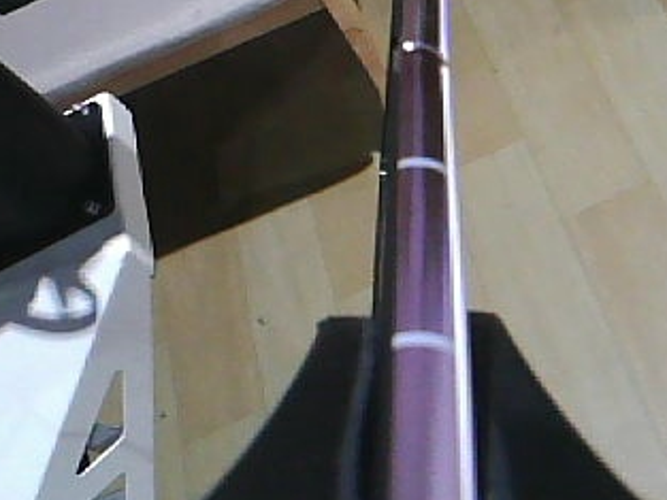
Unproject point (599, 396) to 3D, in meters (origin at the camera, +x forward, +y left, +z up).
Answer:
(1.194, -0.299, -0.165)

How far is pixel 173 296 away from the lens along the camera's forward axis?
1.505 metres

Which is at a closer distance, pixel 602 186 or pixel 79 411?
pixel 79 411

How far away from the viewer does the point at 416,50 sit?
0.153 m

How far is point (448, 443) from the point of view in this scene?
9.5 cm

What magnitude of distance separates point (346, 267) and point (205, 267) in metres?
0.222

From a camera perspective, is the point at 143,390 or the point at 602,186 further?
the point at 602,186

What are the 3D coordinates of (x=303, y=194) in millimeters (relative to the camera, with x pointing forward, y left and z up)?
(1485, 41, 78)

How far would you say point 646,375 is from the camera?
1.182 m

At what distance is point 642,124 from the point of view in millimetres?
1332

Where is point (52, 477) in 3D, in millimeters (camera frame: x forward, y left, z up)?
(528, 132, -106)

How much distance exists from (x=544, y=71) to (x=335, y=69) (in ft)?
1.072

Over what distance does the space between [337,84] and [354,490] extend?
1.512 m

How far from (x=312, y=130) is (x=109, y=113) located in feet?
2.972

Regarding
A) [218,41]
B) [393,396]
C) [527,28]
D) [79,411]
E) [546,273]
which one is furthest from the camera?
[527,28]

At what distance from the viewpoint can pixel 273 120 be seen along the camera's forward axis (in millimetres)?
1592

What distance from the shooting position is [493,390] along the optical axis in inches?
3.87

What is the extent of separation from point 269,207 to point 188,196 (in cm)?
15.0

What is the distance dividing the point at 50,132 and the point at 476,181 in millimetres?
881

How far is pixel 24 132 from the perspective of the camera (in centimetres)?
55.3

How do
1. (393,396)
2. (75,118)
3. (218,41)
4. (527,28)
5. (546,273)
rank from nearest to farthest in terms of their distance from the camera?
1. (393,396)
2. (75,118)
3. (218,41)
4. (546,273)
5. (527,28)

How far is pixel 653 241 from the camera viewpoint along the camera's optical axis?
1252 mm
